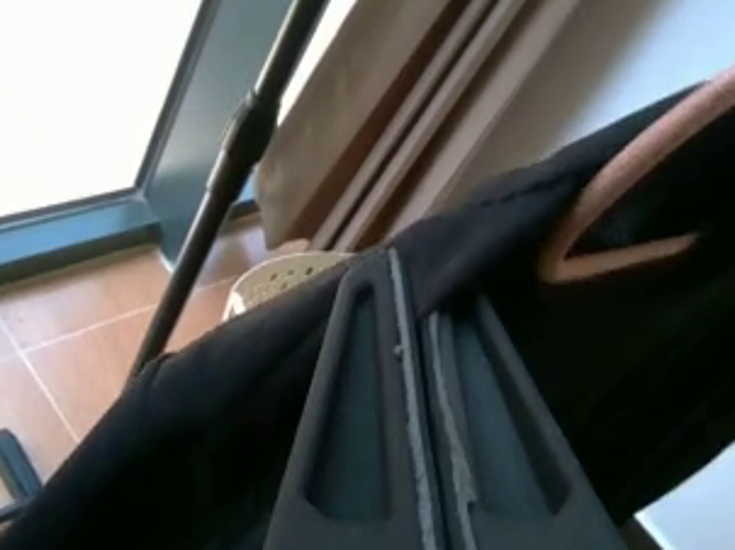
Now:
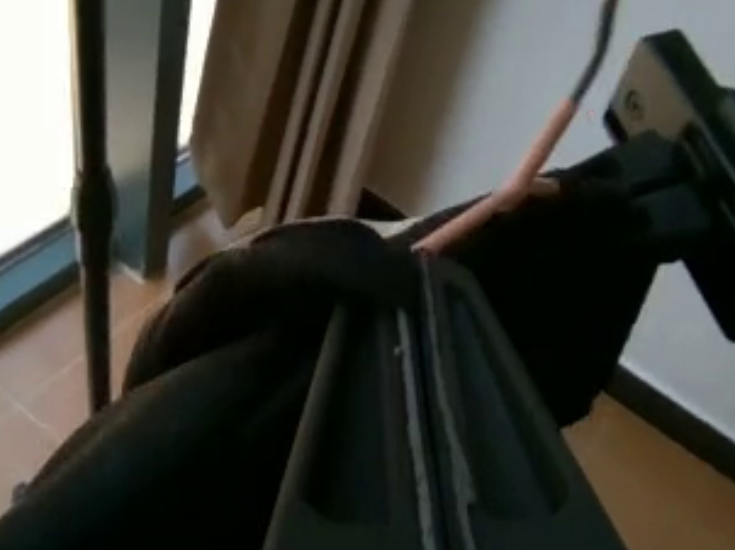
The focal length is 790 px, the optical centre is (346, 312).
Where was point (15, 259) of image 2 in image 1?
[60, 213]
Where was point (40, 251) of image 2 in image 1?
[83, 214]
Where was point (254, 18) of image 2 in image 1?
[370, 54]
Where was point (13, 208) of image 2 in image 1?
[75, 163]
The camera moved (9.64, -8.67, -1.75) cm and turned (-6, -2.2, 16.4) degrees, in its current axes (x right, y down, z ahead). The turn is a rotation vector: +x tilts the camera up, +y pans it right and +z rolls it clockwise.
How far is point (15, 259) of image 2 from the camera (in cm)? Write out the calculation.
Match in image 1: (60, 213)
Lens distortion: small
Without the rotation = (60, 213) rotated by (6, 2.2, -16.4) degrees = (62, 212)
Parallax in x = 62 - 15 = 47 px
Pixels from centre = 62 - 346 = -284 px
Depth = (focal length × move right - pixels from centre × move ahead) / parallax = (790 × 9.64 - (-284) × (-1.75)) / 47 = (7615.6 - 497) / 47 = 7118.6 / 47 = 151.5 cm
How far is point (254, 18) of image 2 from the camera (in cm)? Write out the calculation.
Match in image 1: (370, 54)
Lens distortion: small
Without the rotation = (370, 54) rotated by (6, 2.2, -16.4) degrees = (313, -41)
Parallax in x = 313 - 254 = 59 px
Pixels from centre = 313 - 346 = -33 px
Depth = (focal length × move right - pixels from centre × move ahead) / parallax = (790 × 9.64 - (-33) × (-1.75)) / 59 = (7615.6 - 57.75) / 59 = 7557.85 / 59 = 128.1 cm
